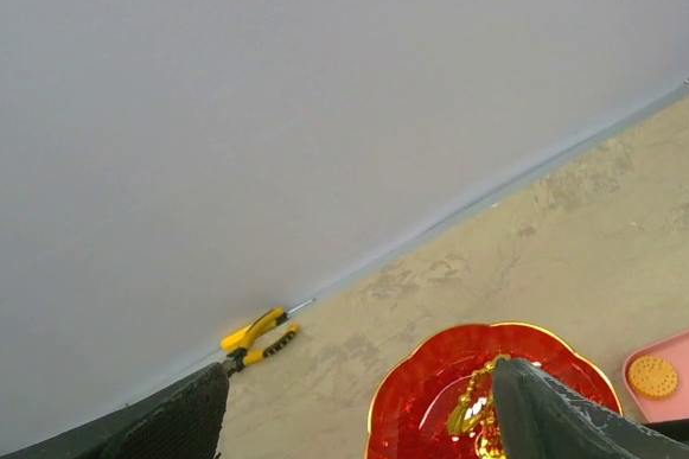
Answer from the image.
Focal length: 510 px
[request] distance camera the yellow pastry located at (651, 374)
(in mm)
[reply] 536
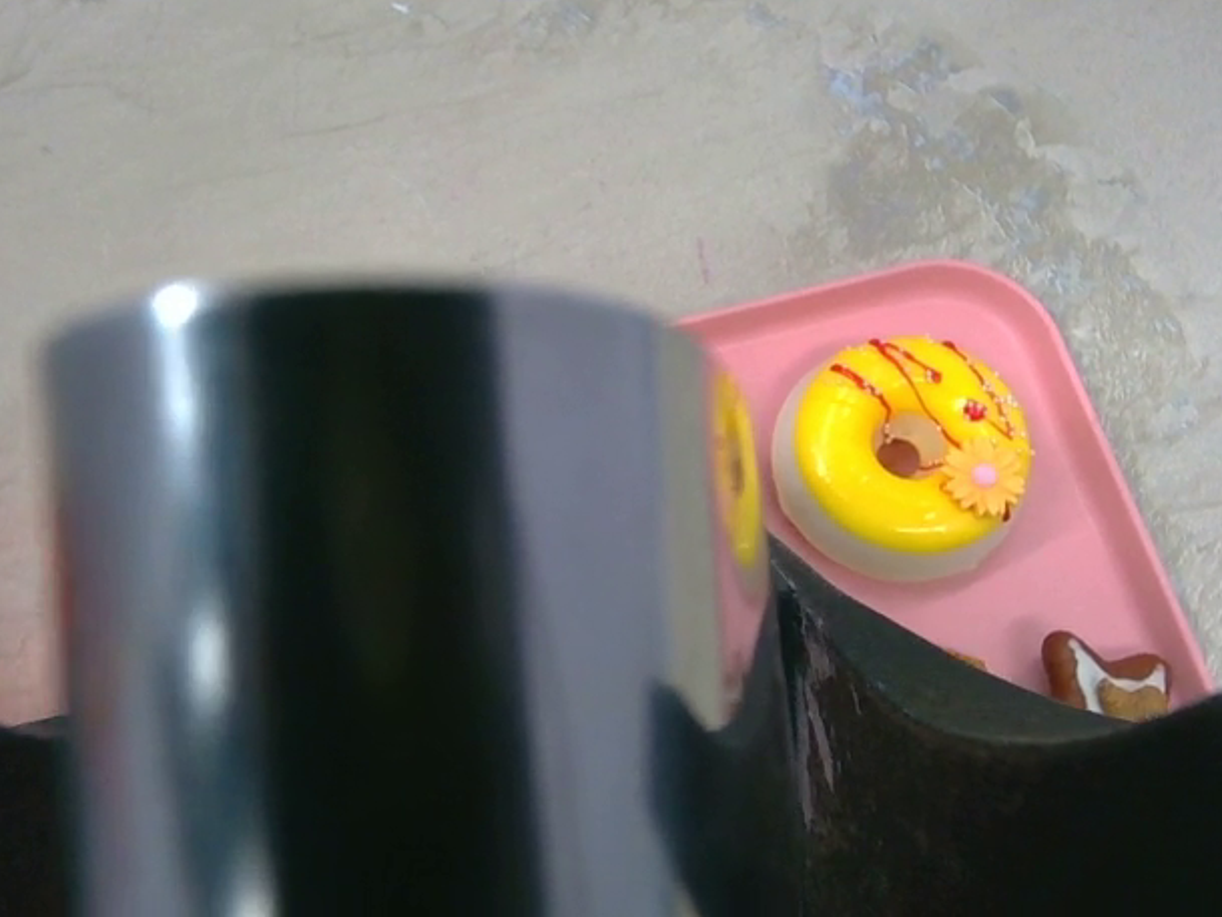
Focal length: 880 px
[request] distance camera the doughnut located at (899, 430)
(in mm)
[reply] 234
